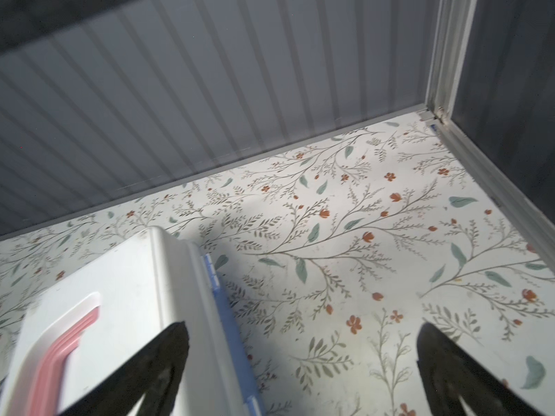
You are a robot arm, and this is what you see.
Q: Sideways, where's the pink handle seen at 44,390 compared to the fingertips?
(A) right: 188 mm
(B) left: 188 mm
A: B
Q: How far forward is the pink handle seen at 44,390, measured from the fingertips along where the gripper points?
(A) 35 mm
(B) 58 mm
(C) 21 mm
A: A
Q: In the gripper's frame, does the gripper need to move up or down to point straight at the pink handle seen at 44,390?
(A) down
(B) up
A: A
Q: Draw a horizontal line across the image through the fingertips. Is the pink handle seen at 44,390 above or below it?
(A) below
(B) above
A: A
